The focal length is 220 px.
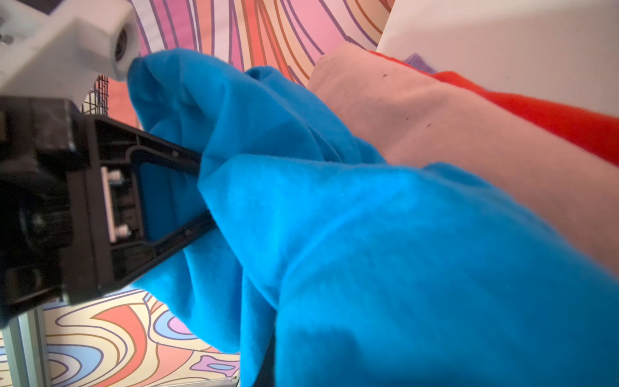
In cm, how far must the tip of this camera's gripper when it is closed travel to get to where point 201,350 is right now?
51.7

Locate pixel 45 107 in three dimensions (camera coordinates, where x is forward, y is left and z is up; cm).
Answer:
(8.1, 9.4, 3.0)

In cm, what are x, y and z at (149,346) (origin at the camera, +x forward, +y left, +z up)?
(43.4, 29.8, -29.0)

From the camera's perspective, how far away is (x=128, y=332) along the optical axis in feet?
1.329

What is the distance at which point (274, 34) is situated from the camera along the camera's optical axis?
0.282 meters

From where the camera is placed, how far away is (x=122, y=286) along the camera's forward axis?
0.286ft

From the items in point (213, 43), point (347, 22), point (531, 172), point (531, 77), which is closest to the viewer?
point (531, 172)

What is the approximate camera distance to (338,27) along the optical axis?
11.76 inches

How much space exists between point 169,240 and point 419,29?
0.888 feet

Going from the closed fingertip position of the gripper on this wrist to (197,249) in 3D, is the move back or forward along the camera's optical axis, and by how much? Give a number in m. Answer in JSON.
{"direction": "forward", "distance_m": 0.031}

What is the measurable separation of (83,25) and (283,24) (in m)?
0.229

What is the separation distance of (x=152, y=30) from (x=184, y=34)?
34 millimetres

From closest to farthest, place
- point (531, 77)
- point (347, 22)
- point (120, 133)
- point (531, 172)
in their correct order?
point (531, 172), point (120, 133), point (531, 77), point (347, 22)

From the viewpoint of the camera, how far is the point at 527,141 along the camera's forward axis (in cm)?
8.3

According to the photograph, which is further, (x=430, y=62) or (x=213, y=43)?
(x=213, y=43)

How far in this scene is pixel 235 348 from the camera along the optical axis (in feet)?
0.409

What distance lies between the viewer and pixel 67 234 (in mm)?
81

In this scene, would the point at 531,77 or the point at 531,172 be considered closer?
the point at 531,172

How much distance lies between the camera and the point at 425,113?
0.382 feet

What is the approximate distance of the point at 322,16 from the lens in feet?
0.946

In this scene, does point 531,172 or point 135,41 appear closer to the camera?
point 531,172

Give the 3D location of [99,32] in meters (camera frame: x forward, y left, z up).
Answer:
(0.110, 0.101, 0.077)

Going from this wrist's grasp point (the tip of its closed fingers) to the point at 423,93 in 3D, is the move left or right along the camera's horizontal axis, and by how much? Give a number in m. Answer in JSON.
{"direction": "right", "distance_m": 0.071}

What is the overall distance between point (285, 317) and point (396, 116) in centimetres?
11.7

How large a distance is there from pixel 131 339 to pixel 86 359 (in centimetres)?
8.4

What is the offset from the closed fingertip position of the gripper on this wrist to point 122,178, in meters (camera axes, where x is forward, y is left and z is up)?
(0.006, 0.081, 0.057)

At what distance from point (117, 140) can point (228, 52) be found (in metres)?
0.225
